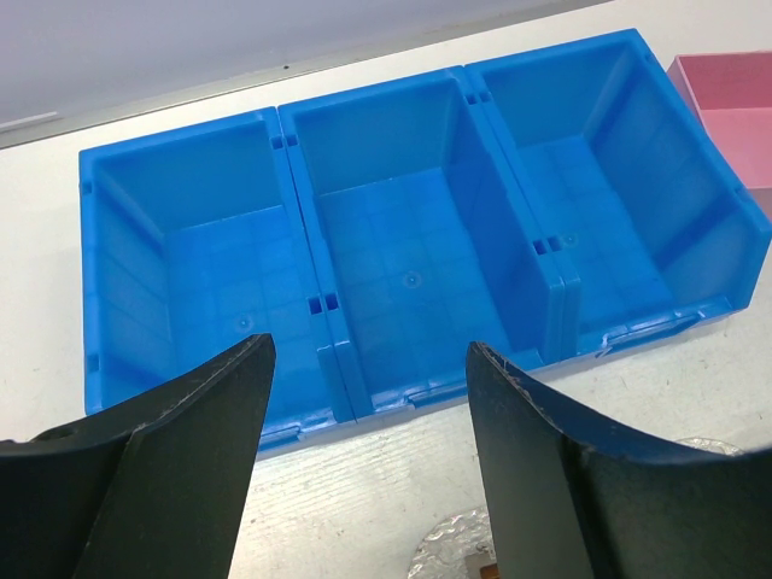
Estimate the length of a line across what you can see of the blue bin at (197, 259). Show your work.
Real span ≈ 14.8 cm
Edge pixels: (84, 319), (311, 267)
Apparent span = √((311 - 84)² + (319 - 267)²) = 233 px
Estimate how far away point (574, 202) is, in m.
0.451
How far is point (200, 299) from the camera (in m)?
0.422
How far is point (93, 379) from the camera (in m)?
0.284
